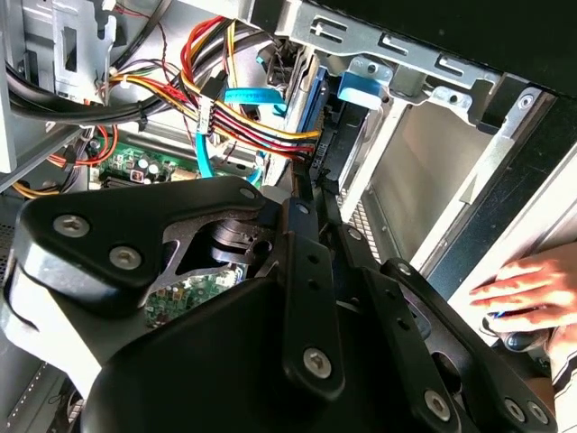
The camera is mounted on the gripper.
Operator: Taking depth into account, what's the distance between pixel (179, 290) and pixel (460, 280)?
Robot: 31.0 cm
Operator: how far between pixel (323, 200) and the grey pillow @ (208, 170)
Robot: There isn't a grey pillow in this view.
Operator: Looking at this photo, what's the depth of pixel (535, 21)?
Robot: 11.2 cm
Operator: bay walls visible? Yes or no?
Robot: yes
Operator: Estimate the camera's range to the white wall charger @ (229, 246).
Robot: This image doesn't seem to have a white wall charger in it.
